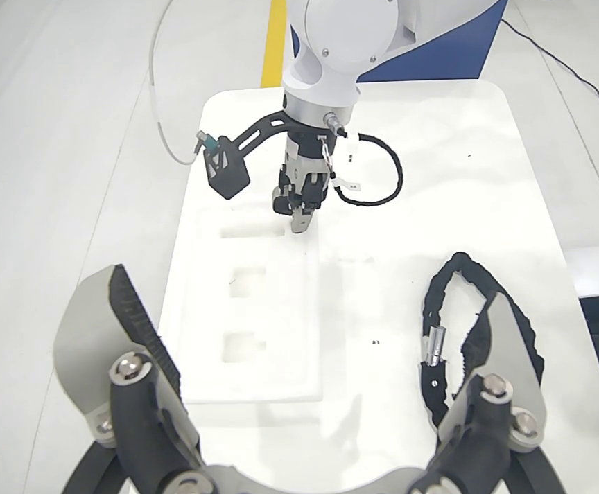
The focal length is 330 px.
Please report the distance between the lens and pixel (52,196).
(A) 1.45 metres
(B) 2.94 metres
A
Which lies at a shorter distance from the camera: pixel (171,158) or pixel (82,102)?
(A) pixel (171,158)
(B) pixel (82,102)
A
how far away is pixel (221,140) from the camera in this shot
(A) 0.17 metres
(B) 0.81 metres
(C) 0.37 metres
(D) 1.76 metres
C
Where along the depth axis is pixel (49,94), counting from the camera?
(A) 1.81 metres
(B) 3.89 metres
A
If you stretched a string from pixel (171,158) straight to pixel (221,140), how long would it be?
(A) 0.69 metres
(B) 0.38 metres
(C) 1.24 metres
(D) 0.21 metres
C
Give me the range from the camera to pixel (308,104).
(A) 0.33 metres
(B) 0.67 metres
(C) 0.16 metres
A
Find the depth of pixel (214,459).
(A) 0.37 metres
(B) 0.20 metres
A
